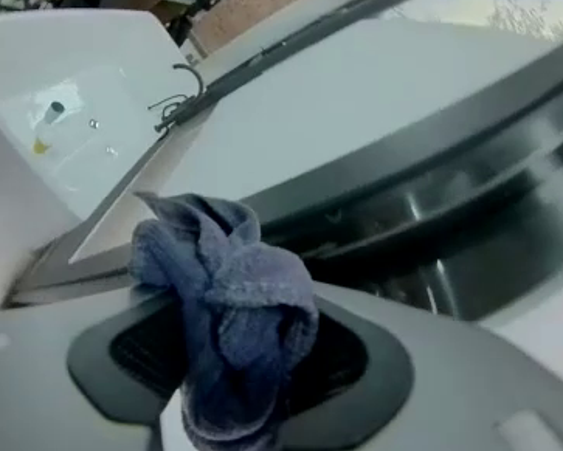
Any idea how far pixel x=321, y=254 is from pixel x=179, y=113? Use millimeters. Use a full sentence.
The estimated distance from pixel x=179, y=113 to pixel x=321, y=254 is 1013 millimetres.

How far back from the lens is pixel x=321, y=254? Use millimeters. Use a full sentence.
In this image, the depth of pixel x=321, y=254 is roughly 214 millimetres.

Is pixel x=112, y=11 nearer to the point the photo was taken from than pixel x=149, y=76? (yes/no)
yes

